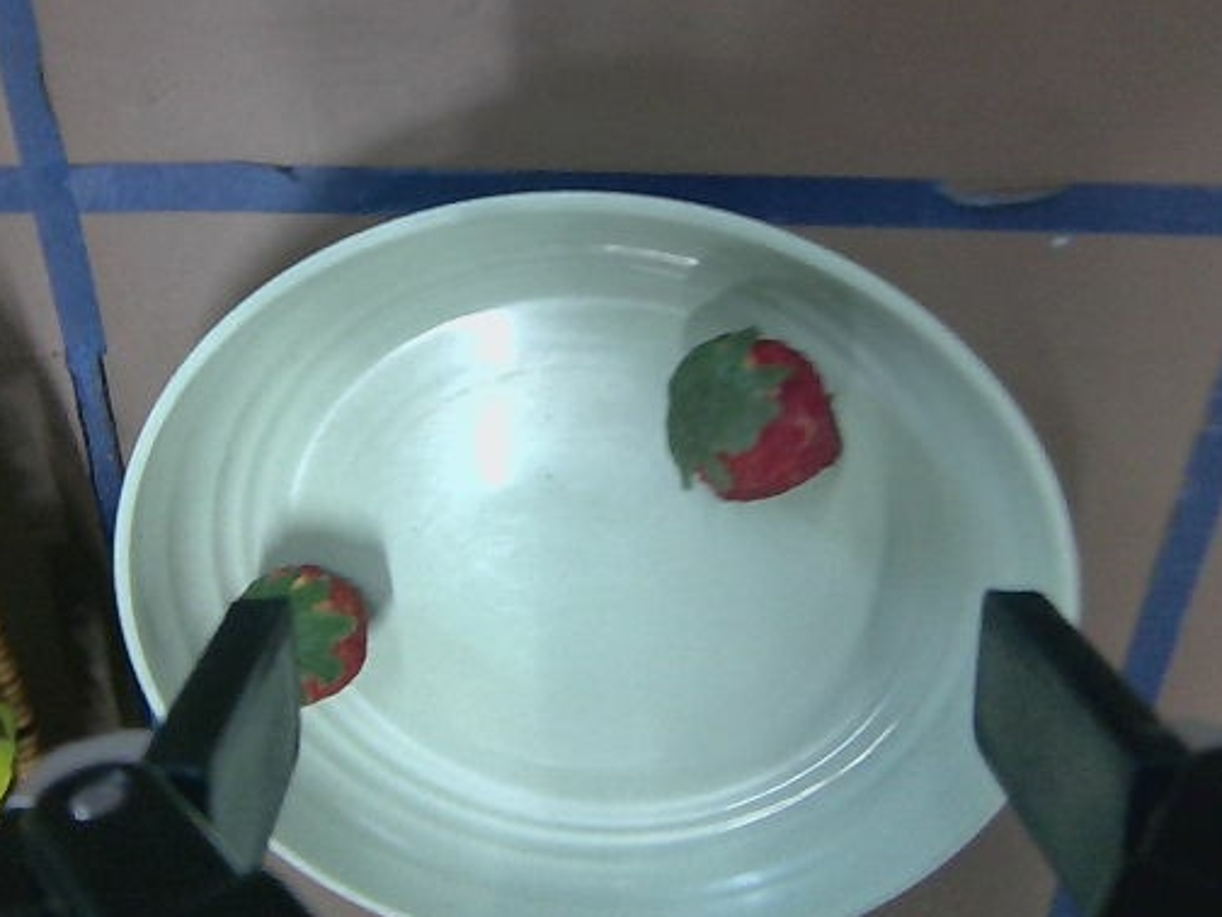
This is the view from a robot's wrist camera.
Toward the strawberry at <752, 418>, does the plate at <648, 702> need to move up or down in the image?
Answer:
Up.
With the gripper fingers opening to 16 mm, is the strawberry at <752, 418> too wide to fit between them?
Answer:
Yes.
